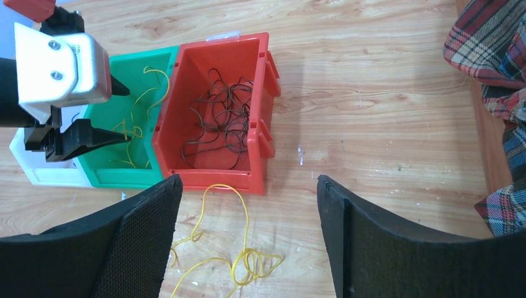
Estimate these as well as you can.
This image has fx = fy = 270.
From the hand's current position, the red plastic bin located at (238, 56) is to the left.
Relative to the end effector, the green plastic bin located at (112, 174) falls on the left.
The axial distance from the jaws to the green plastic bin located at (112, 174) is 11.0 cm.
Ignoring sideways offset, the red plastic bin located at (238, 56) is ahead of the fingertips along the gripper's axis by 22.2 cm.
